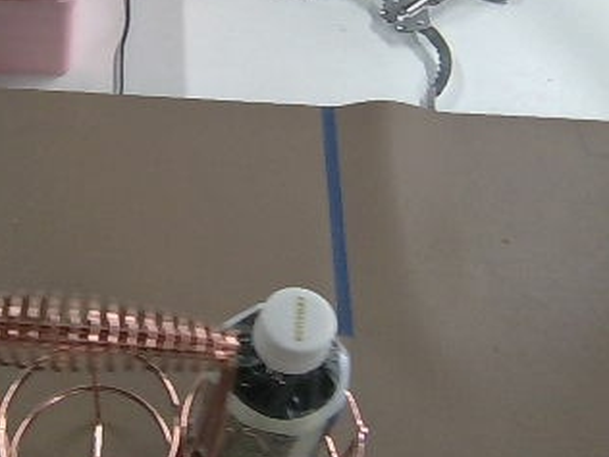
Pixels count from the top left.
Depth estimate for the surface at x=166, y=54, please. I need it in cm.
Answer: 84.1 cm
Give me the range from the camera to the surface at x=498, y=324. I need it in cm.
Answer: 62.8 cm
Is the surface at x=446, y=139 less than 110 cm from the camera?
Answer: yes
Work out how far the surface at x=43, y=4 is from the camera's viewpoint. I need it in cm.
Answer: 71.5 cm
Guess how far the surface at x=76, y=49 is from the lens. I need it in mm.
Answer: 823 mm
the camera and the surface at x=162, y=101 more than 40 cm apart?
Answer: yes
